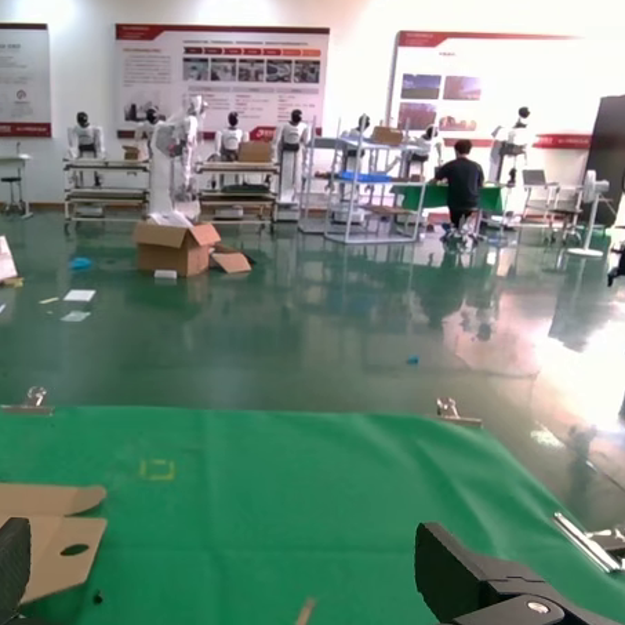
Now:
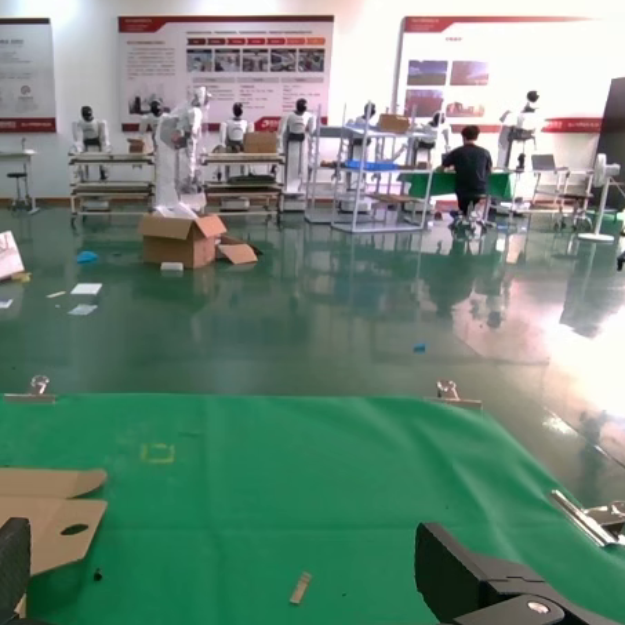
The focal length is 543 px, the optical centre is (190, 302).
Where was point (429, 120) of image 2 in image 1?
[422, 133]
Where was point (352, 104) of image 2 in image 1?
[346, 116]
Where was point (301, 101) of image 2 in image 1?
[296, 112]
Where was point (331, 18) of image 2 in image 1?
[327, 31]
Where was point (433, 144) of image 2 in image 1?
[426, 157]
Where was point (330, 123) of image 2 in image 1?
[324, 134]
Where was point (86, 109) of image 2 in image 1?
[81, 115]
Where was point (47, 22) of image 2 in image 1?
[44, 28]
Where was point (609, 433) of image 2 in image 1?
[598, 448]
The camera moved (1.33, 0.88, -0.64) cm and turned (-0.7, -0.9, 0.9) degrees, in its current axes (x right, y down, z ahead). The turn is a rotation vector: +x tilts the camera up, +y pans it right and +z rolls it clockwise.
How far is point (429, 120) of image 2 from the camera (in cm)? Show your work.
In image 1: (422, 133)
Lens distortion: small
With the camera's turn undone = (422, 133) rotated by (0.7, 0.9, -0.9) degrees = (430, 121)
Disparity in x = 430 - 429 = 1 px, too small to triangulate
Depth ≈ 599.5 cm
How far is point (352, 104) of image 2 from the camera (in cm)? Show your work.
In image 1: (346, 116)
Lens distortion: small
With the camera's turn undone = (346, 116) rotated by (0.7, 0.9, -0.9) degrees = (353, 105)
Disparity in x = 353 - 352 = 1 px, too small to triangulate
Depth ≈ 617.1 cm
